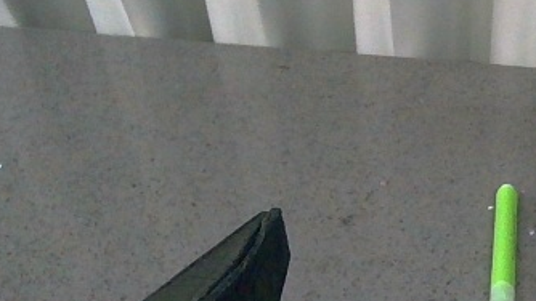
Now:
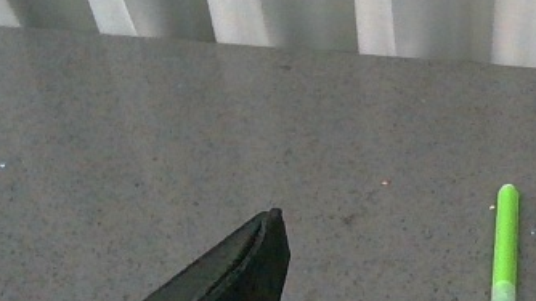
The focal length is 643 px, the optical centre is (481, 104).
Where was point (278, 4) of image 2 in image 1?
[276, 4]
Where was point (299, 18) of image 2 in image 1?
[297, 18]
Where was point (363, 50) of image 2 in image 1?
[361, 50]
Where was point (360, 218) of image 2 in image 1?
[358, 219]
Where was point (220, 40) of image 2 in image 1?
[218, 40]
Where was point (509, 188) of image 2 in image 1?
[508, 188]
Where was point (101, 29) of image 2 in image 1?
[99, 30]
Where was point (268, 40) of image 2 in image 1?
[266, 40]
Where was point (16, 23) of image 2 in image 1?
[14, 23]
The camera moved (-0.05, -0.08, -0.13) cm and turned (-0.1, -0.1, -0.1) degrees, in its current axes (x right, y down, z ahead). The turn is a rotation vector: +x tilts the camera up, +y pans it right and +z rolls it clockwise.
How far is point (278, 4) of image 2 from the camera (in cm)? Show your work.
Same point in image 1: (276, 4)
Lens distortion: small
Corrected for the turn = (276, 4) rotated by (0.1, 0.1, 0.1) degrees = (277, 3)
Parallax in x = 277 - 278 = -1 px, too small to triangulate
Depth by eye ≈ 68.2 cm
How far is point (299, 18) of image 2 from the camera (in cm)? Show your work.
Same point in image 1: (297, 18)
Lens distortion: small
Corrected for the turn = (297, 18) rotated by (0.1, 0.1, 0.1) degrees = (298, 17)
Parallax in x = 298 - 299 = -1 px, too small to triangulate
Depth by eye ≈ 70.5 cm
